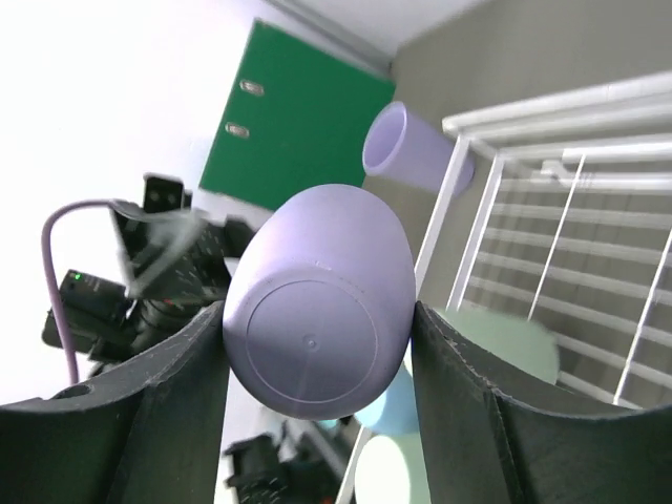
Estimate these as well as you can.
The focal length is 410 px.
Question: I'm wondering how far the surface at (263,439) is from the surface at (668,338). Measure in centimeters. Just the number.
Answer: 48.9

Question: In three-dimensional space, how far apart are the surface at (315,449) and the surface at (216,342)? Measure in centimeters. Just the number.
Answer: 60.5

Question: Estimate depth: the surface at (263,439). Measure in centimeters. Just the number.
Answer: 57.9

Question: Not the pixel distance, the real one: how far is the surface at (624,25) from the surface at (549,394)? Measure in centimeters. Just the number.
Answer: 48.8

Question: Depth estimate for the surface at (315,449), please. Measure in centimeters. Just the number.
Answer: 64.8

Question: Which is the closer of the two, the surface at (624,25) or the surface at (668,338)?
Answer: surface at (668,338)

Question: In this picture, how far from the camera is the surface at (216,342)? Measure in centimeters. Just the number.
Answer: 11.3

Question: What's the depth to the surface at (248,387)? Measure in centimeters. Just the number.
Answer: 12.9

